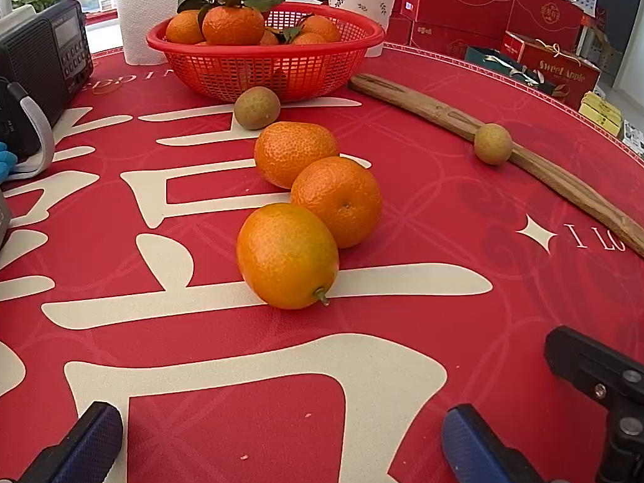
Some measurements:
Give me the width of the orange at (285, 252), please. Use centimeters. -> 3 cm
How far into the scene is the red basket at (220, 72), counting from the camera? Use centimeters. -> 20 cm
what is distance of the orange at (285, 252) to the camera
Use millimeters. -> 117 mm
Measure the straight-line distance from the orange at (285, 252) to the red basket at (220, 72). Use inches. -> 6 in
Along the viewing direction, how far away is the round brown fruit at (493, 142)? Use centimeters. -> 19 cm
